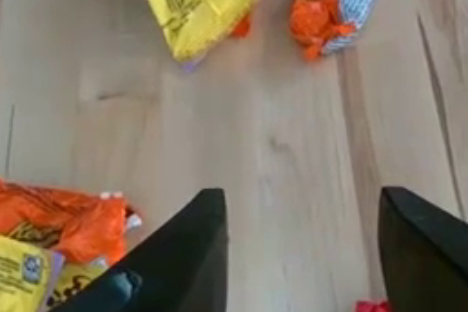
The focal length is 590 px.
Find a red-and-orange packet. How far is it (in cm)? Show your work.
Position in the image: (69, 222)
Edges: (45, 247), (53, 189)
Size in pixels = √((53 - 45)² + (247 - 189)²) = 59 px
True size ≈ 2.7 cm
Depth = focal length × true size / size in pixels = 590 × 2.7 / 59 = 27.0 cm
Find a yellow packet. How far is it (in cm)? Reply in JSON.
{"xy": [202, 4], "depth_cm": 28.5}
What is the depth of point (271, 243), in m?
0.262
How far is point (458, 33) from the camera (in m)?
0.291
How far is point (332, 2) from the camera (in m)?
0.286
